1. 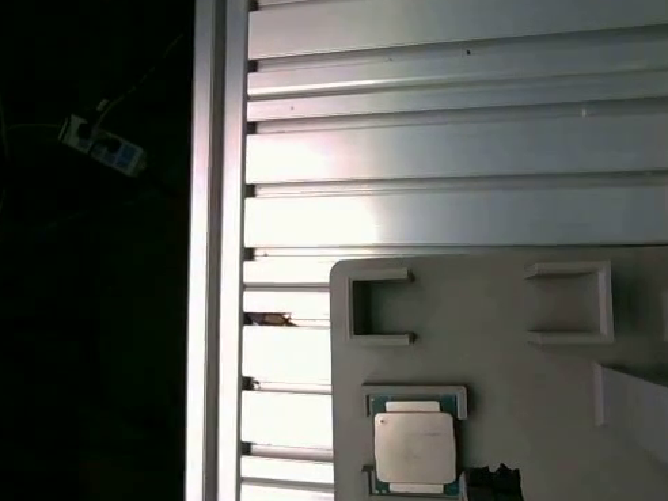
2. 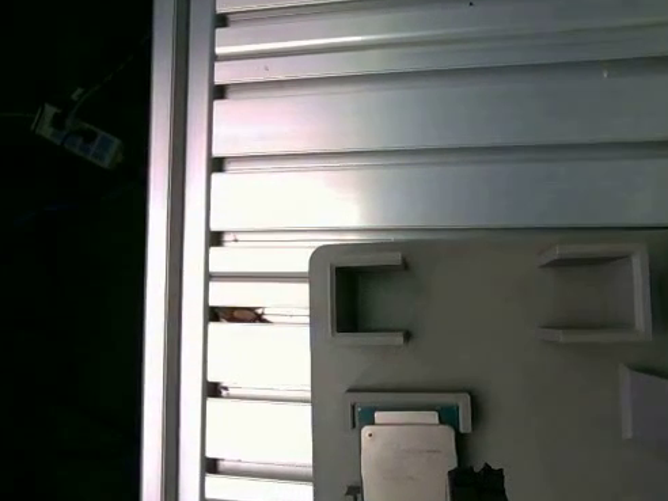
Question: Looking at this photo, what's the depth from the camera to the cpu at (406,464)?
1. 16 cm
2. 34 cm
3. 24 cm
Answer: 3

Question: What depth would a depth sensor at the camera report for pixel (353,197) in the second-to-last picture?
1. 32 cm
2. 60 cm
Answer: 1

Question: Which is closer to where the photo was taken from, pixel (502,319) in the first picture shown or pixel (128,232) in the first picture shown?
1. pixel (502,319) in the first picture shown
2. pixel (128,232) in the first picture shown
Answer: 1

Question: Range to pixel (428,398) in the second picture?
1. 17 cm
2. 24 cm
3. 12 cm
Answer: 2

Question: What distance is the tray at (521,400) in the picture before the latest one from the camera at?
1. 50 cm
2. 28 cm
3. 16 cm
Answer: 2

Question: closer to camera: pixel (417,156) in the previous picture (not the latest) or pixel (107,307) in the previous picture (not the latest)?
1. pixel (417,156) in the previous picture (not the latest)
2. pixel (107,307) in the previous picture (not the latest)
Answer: 1

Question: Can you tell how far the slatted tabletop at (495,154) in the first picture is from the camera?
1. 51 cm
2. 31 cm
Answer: 2

